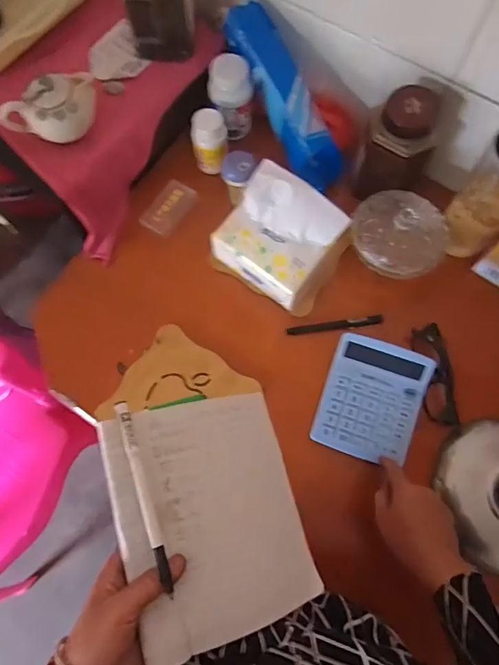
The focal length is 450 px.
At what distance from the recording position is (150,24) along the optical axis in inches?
23.90

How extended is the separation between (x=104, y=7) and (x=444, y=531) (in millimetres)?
838

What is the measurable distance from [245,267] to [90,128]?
0.943ft

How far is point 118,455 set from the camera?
1.260 feet

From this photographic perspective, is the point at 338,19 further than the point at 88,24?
No

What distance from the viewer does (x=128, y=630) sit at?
13.18 inches

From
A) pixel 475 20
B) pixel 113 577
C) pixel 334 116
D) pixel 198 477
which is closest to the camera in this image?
pixel 113 577

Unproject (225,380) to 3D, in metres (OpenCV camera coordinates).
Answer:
(-0.032, 0.065, 0.605)

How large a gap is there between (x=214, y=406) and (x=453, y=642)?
292 millimetres

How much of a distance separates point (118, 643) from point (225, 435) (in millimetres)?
178

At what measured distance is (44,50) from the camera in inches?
26.80

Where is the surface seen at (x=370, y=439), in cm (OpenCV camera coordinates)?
(15.3, 13.4, 56.7)

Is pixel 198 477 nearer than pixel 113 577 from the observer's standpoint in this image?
No

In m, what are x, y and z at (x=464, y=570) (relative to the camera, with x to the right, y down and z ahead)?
(0.198, 0.219, 0.415)

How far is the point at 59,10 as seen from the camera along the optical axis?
0.65 m

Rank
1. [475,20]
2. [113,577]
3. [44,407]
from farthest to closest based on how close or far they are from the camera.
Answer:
[44,407], [475,20], [113,577]

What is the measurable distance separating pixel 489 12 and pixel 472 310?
37.1 cm

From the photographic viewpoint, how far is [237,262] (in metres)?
0.58

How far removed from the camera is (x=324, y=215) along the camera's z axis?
0.55 metres

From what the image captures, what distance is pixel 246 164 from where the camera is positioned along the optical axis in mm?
614

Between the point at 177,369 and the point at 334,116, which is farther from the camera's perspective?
the point at 334,116

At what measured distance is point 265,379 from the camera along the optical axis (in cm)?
65.4

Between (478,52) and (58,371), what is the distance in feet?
2.29
